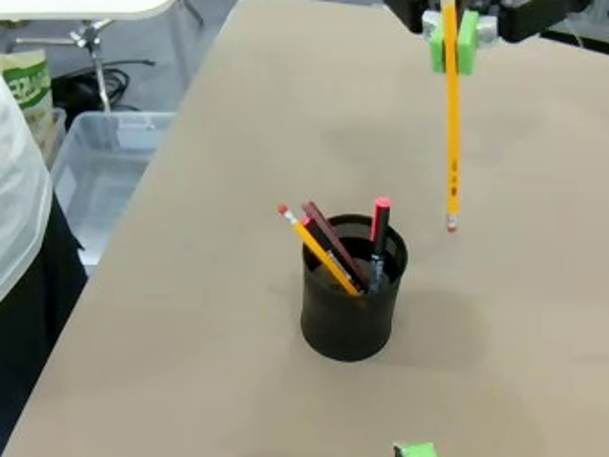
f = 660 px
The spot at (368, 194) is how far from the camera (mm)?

697

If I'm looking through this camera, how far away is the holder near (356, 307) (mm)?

511

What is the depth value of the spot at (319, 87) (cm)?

81.7

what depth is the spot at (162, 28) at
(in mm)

2611

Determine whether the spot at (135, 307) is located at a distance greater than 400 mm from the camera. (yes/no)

yes

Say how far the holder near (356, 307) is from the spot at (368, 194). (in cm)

21.1

